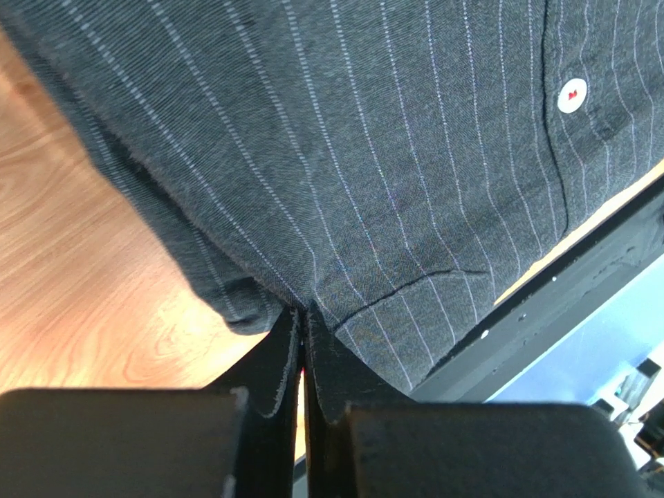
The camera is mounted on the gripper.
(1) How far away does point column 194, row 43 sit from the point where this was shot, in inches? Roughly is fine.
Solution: approximately 4 in
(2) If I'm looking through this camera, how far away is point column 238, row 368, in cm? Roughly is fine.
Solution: approximately 9 cm
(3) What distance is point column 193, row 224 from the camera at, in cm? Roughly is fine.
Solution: approximately 14 cm
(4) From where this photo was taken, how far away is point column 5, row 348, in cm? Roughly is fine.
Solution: approximately 14 cm
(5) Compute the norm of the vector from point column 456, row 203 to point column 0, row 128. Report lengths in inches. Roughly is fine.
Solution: approximately 6 in
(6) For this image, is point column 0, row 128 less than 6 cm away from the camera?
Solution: nope
